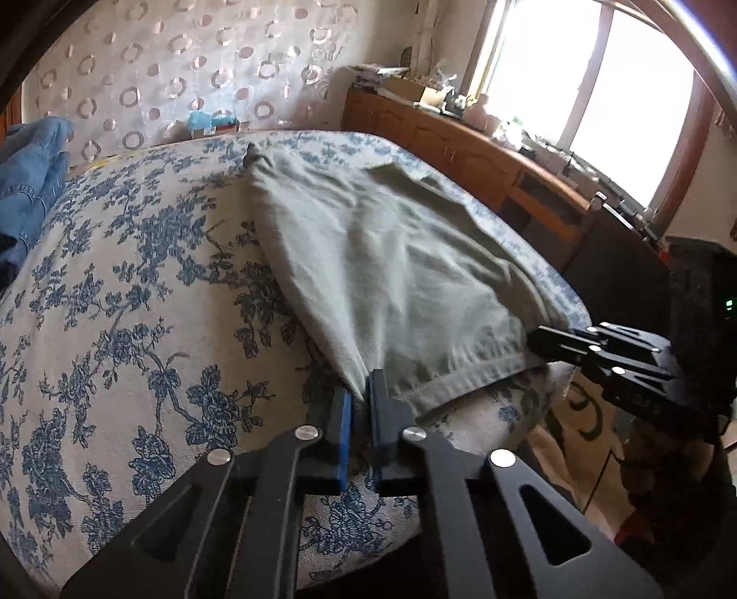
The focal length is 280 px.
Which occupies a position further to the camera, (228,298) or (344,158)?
(344,158)

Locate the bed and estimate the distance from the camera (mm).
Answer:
(138,323), 131 mm

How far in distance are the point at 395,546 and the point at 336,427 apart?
7.5 cm

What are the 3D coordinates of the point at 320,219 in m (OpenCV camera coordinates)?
(-0.031, -0.070, 0.210)

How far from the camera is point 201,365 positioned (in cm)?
12.8

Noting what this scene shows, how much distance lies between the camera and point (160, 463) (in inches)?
3.49

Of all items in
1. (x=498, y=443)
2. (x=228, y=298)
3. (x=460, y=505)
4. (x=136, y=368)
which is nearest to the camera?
(x=460, y=505)

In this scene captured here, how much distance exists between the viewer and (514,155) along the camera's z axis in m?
1.09

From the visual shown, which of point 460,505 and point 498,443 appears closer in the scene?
point 460,505

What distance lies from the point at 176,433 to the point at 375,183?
0.944ft

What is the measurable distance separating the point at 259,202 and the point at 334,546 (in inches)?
8.74

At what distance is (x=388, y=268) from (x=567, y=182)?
152.1 cm

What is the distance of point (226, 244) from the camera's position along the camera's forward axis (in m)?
0.19

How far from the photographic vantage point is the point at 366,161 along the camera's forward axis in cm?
35.3

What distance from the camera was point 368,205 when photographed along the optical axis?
244mm

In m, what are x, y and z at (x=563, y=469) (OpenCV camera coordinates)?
(0.364, 0.286, 0.354)

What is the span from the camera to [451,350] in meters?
0.16

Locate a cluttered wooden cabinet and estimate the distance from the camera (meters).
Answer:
(461, 147), 1.257 meters

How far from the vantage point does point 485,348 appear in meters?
0.17
